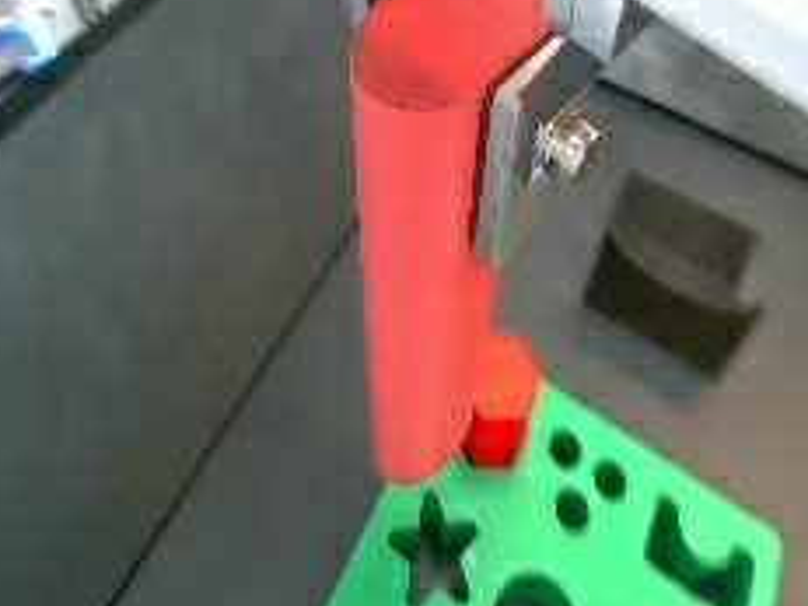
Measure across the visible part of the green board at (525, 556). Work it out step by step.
Physical size ≈ 26.3 cm
Edge pixels: (355, 556), (778, 556)
Apparent size = 778 − 355 = 423 px
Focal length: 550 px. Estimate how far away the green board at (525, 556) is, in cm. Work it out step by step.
Depth = focal length × physical size ÷ apparent size = 550 × 26.3 ÷ 423 = 34.2 cm
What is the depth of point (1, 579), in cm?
32.8
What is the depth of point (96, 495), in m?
0.36
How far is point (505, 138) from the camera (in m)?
0.13
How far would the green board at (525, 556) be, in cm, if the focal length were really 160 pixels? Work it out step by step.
Depth = focal length × physical size ÷ apparent size = 160 × 26.3 ÷ 423 = 9.9 cm
